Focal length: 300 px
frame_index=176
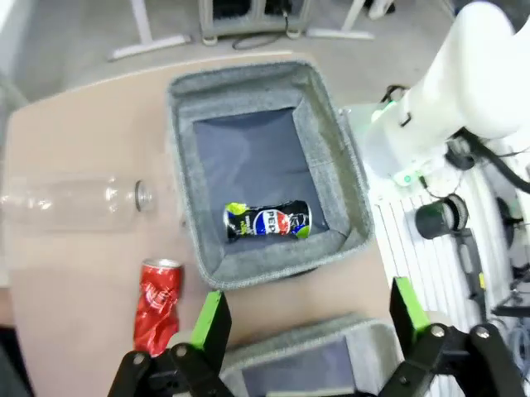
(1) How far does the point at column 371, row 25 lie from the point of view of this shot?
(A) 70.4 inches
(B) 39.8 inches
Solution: (A)
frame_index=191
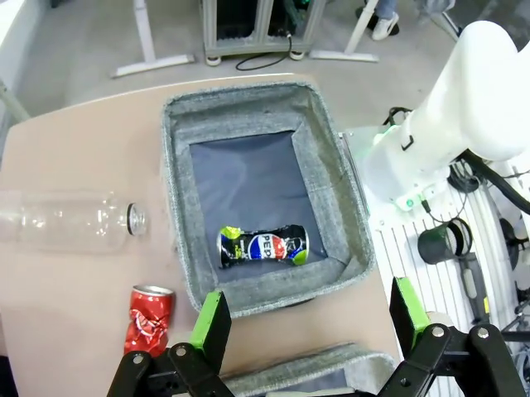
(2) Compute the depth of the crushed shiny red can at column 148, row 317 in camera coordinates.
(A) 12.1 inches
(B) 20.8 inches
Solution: (A)
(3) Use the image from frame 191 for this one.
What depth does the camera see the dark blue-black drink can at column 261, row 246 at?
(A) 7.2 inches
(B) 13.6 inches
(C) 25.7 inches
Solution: (B)
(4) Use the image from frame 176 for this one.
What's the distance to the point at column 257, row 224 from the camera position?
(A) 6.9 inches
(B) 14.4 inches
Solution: (B)
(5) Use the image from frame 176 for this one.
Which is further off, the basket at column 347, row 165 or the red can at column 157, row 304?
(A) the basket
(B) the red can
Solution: (A)
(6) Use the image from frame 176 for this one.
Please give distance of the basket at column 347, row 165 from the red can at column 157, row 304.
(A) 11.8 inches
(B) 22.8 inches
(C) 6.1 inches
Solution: (A)
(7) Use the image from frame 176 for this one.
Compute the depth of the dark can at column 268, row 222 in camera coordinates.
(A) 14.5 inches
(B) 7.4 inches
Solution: (A)
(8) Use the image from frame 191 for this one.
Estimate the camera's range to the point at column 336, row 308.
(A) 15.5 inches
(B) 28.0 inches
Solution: (A)
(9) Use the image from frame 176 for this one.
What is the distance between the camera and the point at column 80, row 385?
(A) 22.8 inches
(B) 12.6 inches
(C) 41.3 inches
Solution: (B)
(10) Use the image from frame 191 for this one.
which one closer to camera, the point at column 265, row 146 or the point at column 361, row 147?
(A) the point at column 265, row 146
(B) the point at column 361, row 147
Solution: (A)
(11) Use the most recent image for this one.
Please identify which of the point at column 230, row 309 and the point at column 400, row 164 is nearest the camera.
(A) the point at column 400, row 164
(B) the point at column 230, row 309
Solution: (B)
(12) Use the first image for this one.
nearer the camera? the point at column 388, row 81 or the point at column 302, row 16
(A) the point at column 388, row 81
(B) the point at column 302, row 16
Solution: (B)
